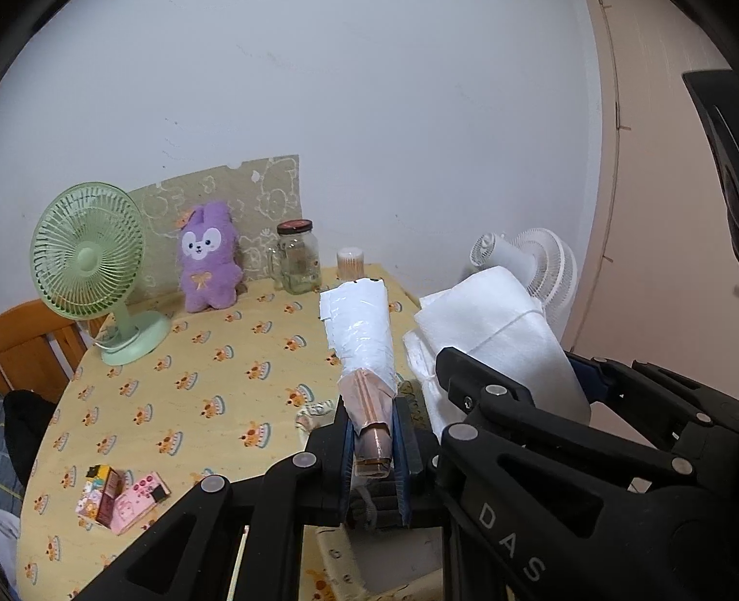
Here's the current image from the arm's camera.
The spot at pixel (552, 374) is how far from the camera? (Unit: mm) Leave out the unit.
102
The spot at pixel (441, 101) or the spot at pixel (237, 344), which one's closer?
spot at pixel (237, 344)
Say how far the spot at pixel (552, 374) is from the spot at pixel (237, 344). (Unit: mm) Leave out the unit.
456
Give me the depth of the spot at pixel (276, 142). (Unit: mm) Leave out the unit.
555
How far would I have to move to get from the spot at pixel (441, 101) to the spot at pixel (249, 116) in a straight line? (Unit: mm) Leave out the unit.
453
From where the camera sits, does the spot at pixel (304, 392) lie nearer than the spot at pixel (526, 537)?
No
